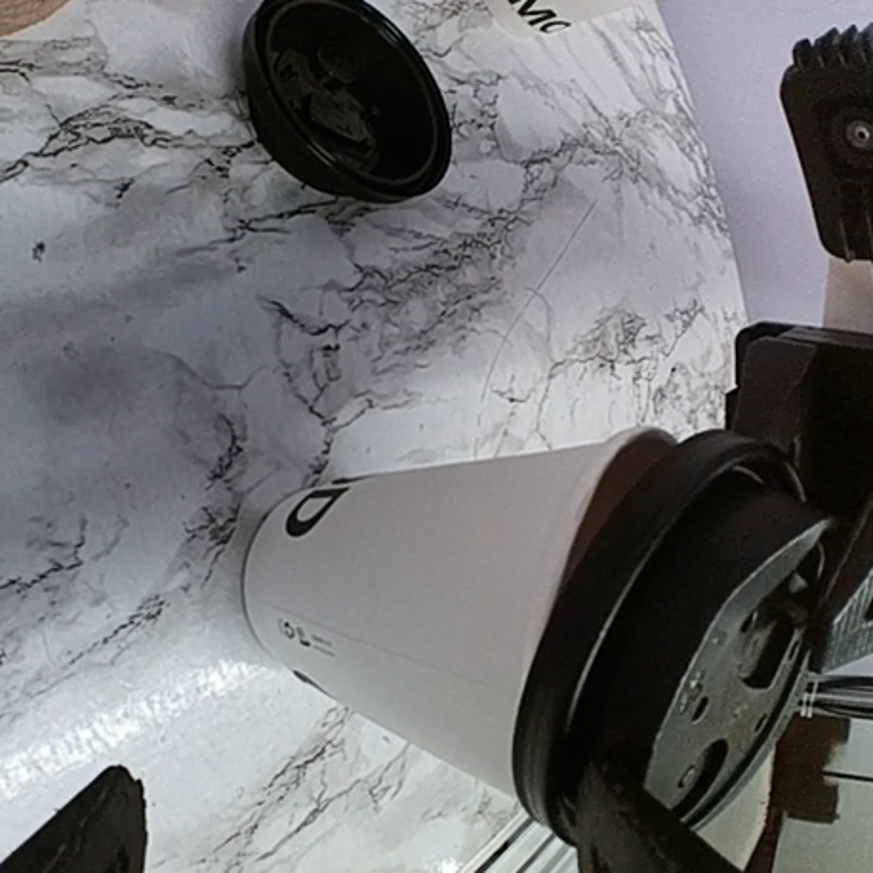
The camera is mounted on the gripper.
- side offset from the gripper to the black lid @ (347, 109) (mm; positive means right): -4
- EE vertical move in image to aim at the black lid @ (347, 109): up
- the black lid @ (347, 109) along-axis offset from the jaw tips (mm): 187
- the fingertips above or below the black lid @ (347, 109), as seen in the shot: below
